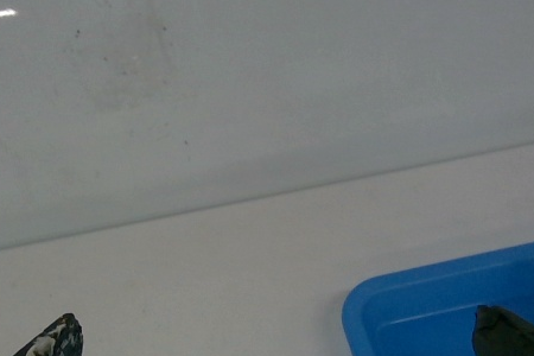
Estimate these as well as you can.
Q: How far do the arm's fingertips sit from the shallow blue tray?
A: Around 281 mm, I'd say.
